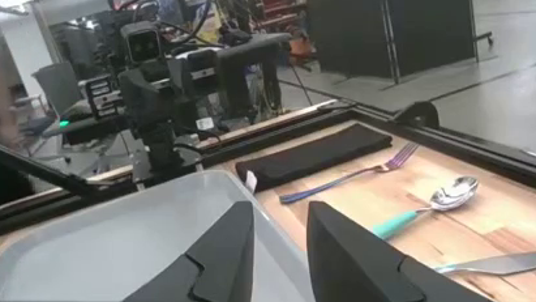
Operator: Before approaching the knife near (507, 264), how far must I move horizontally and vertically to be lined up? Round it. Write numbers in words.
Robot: Twenty-one centimetres to the right; sixteen centimetres down
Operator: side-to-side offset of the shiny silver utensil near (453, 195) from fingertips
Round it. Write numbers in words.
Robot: Twenty-two centimetres to the right
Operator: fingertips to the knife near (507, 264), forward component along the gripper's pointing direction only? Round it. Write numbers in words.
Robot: Twenty centimetres
